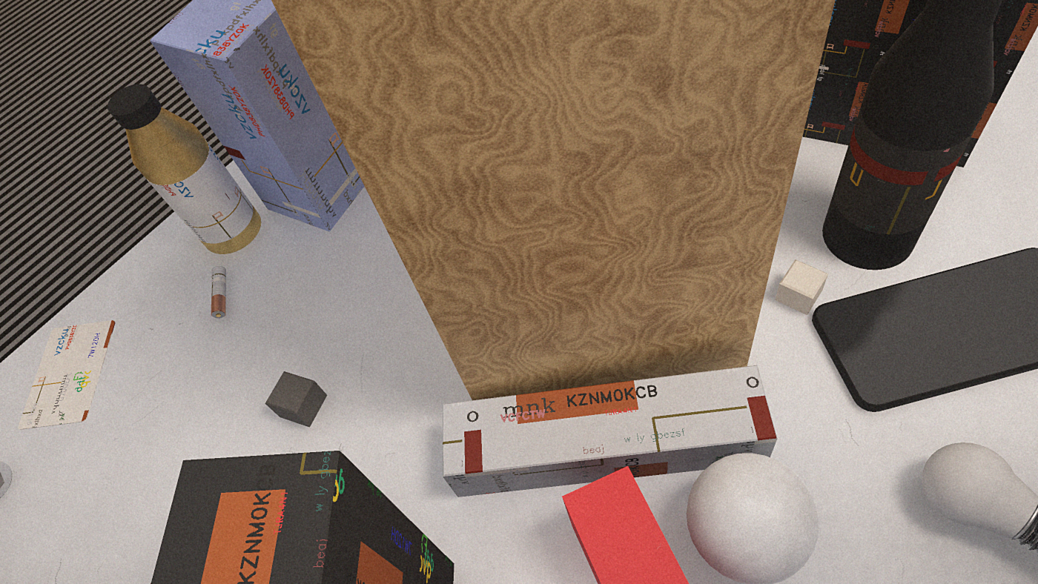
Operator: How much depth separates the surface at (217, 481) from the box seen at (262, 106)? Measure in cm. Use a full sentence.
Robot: The depth of the box seen at (262, 106) exceeds that of the surface at (217, 481) by 20.8cm.
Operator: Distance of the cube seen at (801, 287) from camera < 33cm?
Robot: nope
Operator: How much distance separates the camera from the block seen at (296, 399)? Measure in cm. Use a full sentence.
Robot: The depth at the block seen at (296, 399) is 47.3cm.
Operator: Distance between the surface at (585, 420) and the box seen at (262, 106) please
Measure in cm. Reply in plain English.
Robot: Straight-line distance, the surface at (585, 420) to the box seen at (262, 106): 29.4cm.
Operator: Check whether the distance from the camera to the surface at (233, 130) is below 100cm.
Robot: yep
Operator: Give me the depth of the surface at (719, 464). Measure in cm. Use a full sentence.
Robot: Looking through the camera, the surface at (719, 464) is about 37.9cm away.
